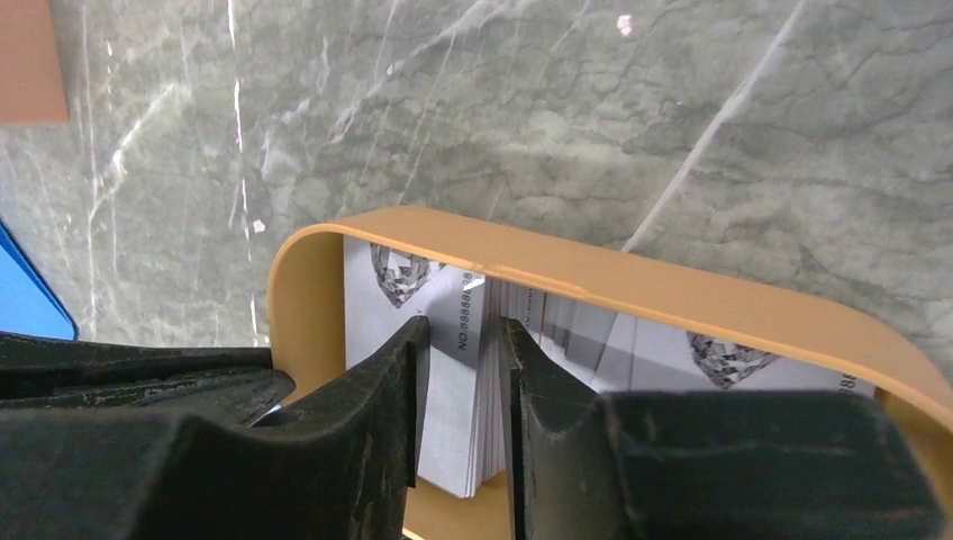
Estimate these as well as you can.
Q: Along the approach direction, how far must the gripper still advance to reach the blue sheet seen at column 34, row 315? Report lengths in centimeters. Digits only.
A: 14.3
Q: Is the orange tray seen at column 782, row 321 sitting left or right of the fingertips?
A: right
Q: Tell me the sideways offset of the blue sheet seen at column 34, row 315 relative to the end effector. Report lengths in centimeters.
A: left 36.7
